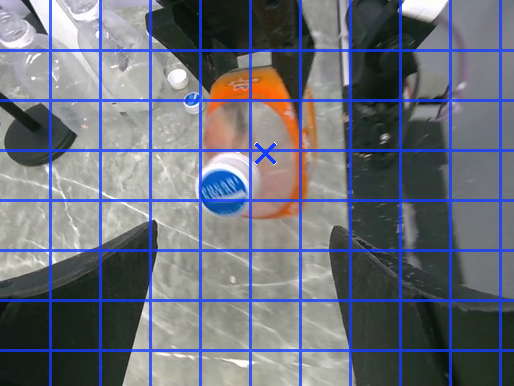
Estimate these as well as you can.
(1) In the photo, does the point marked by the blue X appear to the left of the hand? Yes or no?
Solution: no
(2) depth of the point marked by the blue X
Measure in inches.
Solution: Depth: 7.5 inches.
